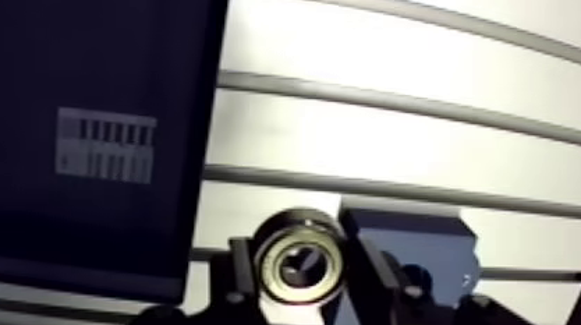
### which is nearer, the spot at 484,232 or the spot at 169,149
The spot at 169,149.

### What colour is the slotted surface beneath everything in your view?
White or silvery grey

### How far does the camera sit from the spot at 330,20? Report lengths in millimetres. Roughly is fine.
262mm.

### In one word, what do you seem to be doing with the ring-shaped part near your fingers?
Grasping

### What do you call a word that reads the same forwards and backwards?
A word that reads the same in both directions is called a palindrome.

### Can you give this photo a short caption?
Gripper at a round metal part

### Can you tell if the bearing at 303,258 is more than 90mm away from the camera? Answer yes or no.
Yes.

